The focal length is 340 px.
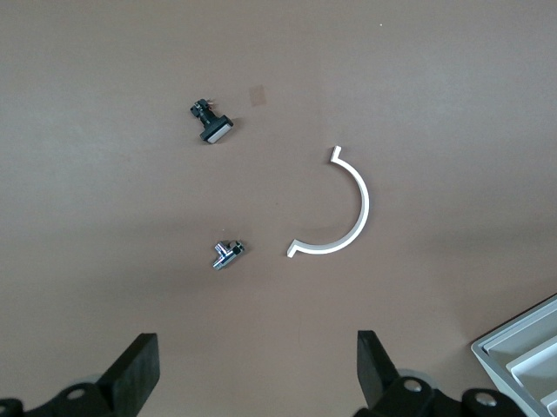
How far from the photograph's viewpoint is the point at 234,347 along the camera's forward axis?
603mm

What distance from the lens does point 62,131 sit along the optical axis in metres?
0.543

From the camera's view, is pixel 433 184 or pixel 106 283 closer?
pixel 433 184

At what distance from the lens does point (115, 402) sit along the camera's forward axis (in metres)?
0.114

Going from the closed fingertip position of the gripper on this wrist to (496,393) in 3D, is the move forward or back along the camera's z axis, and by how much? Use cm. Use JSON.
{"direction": "back", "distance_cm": 6.8}

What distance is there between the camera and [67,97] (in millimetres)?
533

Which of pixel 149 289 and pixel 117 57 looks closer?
pixel 117 57

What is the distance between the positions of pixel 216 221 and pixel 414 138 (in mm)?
348

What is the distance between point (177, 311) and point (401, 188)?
43.6cm

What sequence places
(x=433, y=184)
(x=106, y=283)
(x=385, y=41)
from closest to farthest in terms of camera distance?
(x=385, y=41) < (x=433, y=184) < (x=106, y=283)

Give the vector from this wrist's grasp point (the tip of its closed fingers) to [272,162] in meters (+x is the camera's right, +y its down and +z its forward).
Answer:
(-0.003, -0.142, 0.381)

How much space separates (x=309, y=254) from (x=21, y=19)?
0.580 m

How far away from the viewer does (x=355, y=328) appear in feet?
1.943

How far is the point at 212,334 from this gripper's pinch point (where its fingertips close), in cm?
47.5

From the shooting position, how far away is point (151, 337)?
0.476 ft

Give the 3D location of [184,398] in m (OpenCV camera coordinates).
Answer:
(-0.181, 0.346, 0.622)

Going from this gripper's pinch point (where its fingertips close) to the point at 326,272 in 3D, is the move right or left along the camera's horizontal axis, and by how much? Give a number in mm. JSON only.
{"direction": "right", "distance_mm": 88}

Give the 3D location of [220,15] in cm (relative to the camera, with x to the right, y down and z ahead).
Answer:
(-9.2, -30.0, 50.8)

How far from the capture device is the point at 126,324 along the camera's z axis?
0.599m

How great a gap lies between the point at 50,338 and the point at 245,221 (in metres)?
0.420

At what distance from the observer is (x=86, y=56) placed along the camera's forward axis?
1.712 ft

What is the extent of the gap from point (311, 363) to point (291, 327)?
3.10 inches

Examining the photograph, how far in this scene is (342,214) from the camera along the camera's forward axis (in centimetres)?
55.7

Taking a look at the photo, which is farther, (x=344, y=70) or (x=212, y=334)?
(x=212, y=334)

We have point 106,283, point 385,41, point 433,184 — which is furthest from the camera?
point 106,283

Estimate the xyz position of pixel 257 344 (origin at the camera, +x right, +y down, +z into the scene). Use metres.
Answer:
(-0.043, 0.236, 0.601)

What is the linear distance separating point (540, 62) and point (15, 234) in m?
0.894
